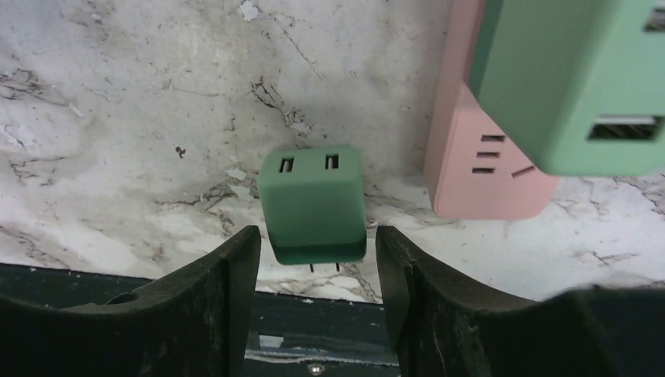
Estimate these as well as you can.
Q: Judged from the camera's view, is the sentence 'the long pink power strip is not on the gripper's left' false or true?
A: true
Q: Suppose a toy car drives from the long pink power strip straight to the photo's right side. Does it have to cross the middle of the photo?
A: no
